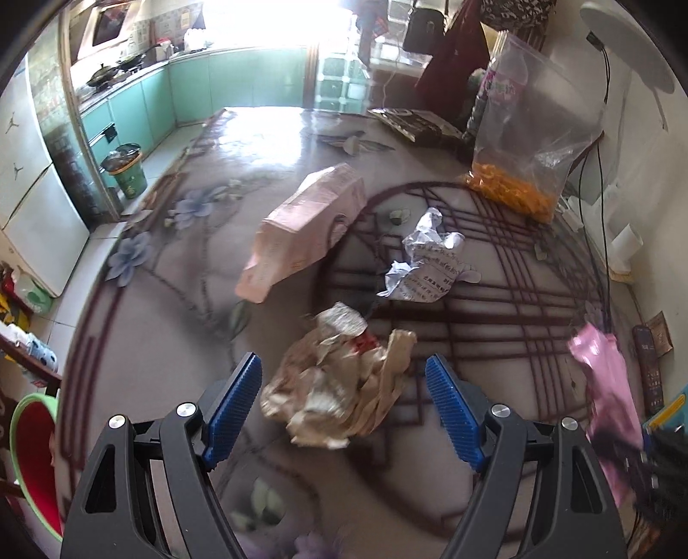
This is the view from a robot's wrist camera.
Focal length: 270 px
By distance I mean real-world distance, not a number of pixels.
point-to-point distance pixel x=467, y=342–pixel x=454, y=420: 13.2 centimetres
line length pixel x=177, y=324 to pixel x=261, y=194: 16.1 centimetres
sensor-to-pixel x=454, y=420 distance: 8.1 centimetres
pixel x=448, y=259 to pixel x=459, y=121 straight line: 96.8 centimetres
